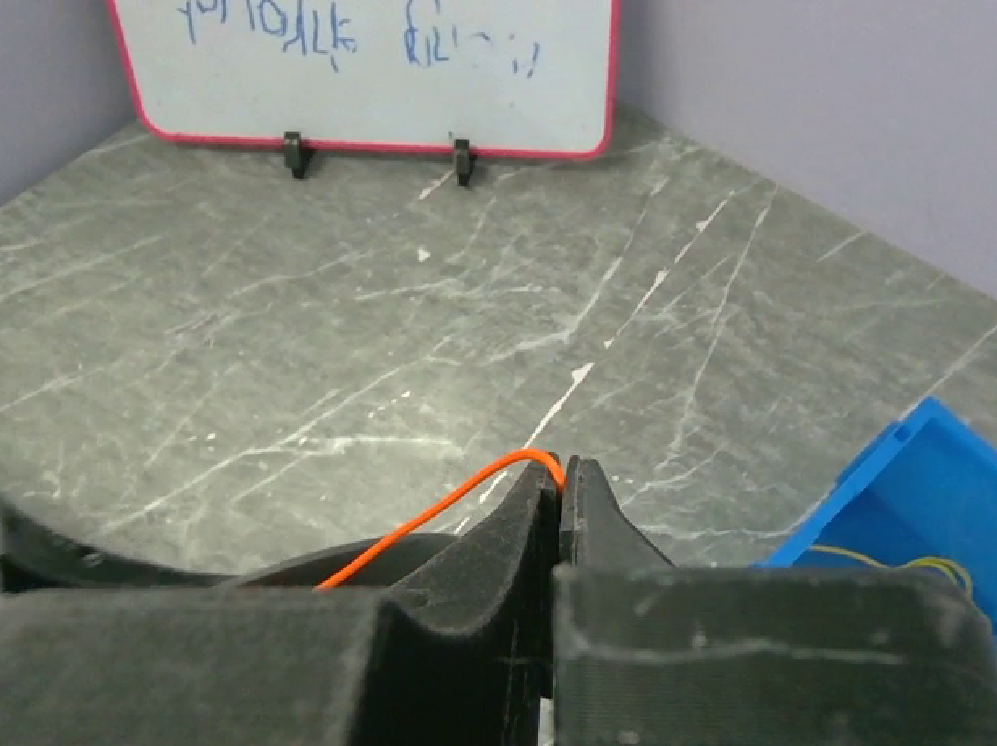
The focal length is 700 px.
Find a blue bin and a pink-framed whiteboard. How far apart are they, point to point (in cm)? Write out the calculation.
Blue bin: at (933, 496), depth ≈ 47.8 cm
Pink-framed whiteboard: at (404, 76), depth ≈ 60.4 cm
Offset across the image ≈ 52.4 cm
Depth offset = 60.4 - 47.8 = 12.6 cm
Straight-line distance = sqrt(offset across the image^2 + depth offset^2) = sqrt(52.4^2 + 12.6^2) = 53.9 cm
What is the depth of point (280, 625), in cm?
3.4
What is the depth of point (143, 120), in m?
0.620
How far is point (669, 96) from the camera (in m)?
0.685
